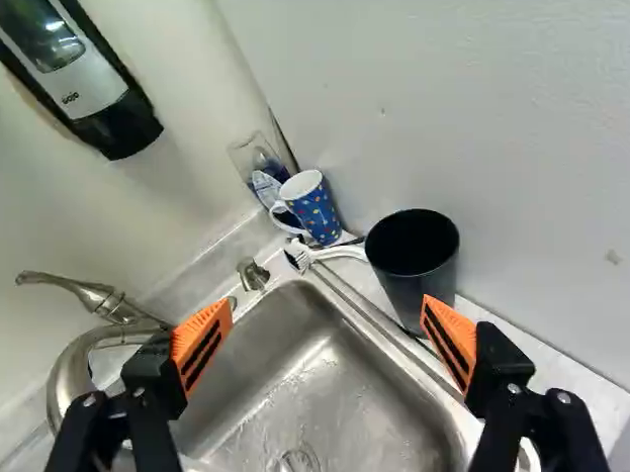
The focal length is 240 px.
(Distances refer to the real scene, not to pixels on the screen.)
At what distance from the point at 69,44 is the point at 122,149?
12.0 cm

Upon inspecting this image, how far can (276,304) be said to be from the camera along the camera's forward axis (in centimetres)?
51.2

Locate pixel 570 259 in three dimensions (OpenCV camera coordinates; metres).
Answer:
(0.206, 0.019, 0.183)

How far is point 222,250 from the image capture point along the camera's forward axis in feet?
1.833

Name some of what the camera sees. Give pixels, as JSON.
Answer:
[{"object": "black cup", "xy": [419, 292]}]

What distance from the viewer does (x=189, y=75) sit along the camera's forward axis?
431 mm

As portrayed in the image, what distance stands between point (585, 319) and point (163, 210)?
0.628 meters

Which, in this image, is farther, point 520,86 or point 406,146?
point 406,146

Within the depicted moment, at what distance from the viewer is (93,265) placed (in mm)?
453

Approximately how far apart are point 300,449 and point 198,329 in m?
0.496

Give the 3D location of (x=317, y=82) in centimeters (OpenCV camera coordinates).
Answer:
(0.3, -19.3, 31.2)

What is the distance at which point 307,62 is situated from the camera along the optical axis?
1.001ft

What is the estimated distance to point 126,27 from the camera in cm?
36.7

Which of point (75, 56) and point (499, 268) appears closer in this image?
point (499, 268)

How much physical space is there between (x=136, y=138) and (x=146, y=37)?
172mm

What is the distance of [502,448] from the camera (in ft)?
0.251

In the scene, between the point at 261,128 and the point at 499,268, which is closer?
the point at 499,268

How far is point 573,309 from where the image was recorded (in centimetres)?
20.7
